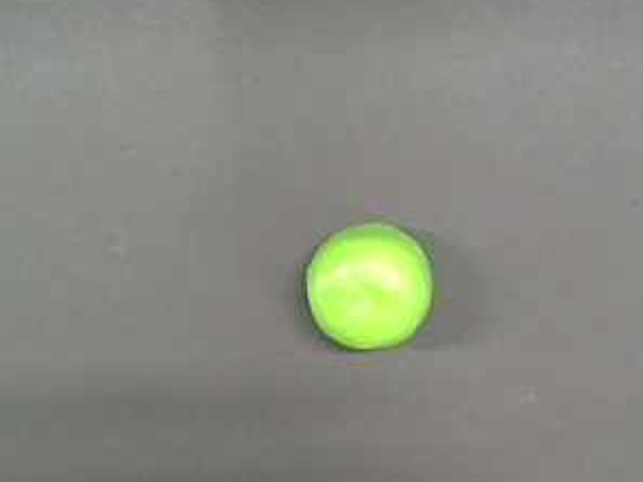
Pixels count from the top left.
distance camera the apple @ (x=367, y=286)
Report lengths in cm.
Maybe 49.2cm.

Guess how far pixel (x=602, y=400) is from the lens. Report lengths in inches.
About 21.7in.

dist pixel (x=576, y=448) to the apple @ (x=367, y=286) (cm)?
Approximately 19.9cm.

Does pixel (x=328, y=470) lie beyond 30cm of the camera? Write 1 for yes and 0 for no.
1

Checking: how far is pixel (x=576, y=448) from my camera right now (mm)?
557mm from the camera.

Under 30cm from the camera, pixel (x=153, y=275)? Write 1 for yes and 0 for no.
0

